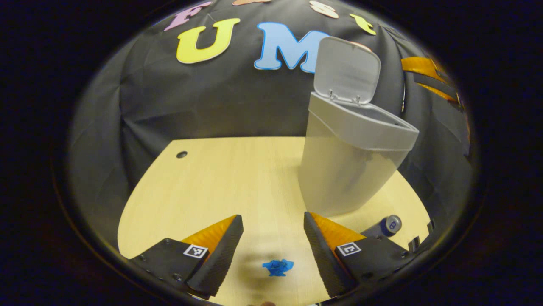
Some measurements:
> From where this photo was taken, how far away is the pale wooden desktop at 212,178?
~40.3 centimeters
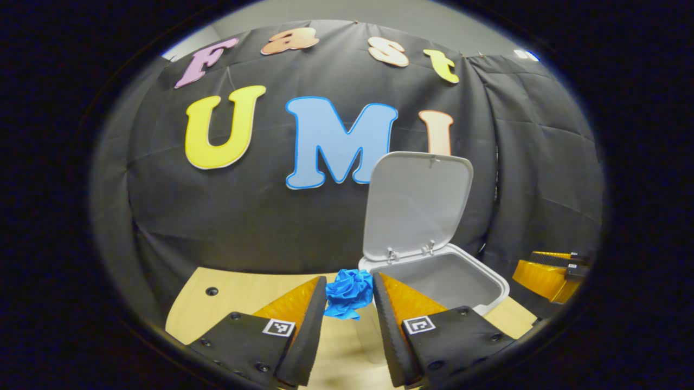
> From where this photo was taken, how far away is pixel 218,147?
~44.1 centimeters
